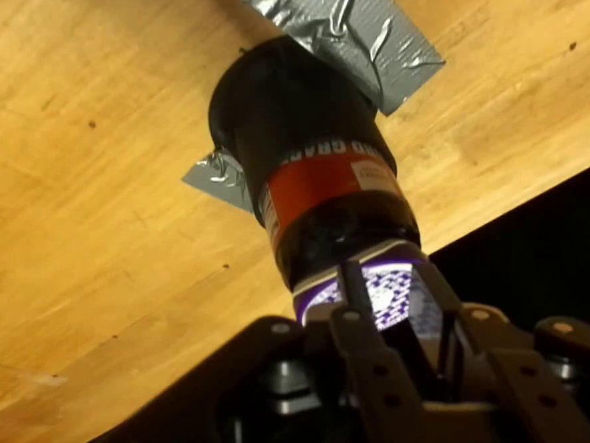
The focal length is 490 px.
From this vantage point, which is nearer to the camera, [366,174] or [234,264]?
[366,174]

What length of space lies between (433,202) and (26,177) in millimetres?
304

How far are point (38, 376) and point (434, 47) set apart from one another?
462mm

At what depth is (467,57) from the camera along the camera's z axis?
304 millimetres

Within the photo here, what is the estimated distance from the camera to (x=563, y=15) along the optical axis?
0.975ft

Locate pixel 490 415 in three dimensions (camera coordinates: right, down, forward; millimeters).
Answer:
(38, 37, 93)

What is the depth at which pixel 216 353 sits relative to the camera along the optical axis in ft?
0.368

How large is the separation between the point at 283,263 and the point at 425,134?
0.180m

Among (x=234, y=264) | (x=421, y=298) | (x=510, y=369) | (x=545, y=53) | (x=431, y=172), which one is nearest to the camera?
(x=510, y=369)

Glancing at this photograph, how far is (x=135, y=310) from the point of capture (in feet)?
1.419

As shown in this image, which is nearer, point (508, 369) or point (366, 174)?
point (508, 369)

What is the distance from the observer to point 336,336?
0.120 metres

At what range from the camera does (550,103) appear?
1.165ft

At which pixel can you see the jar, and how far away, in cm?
(331, 191), 21.8 cm

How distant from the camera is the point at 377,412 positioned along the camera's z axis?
0.085 metres

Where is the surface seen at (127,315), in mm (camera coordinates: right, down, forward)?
(-148, 83, 435)

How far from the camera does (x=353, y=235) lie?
20.6cm

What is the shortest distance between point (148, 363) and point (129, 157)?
11.61 inches
